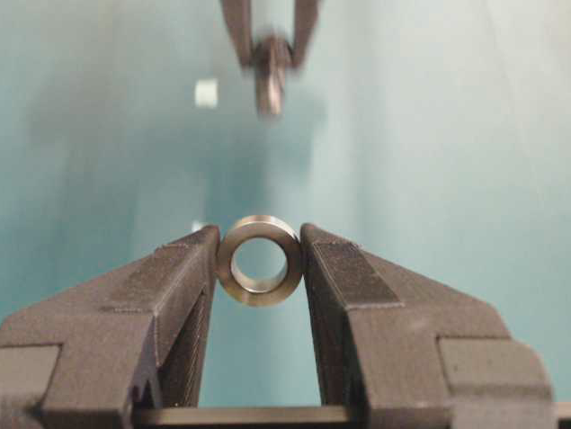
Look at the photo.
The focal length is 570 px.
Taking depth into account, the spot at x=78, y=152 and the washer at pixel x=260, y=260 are 92 millimeters apart.
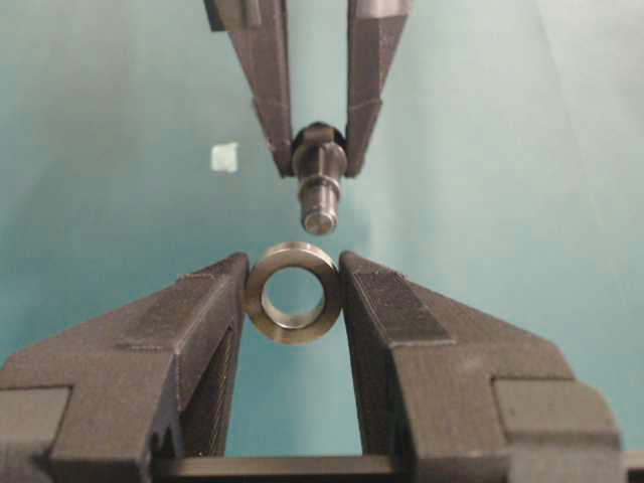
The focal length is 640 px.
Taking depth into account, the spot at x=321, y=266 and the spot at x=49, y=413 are 91 millimeters apart.
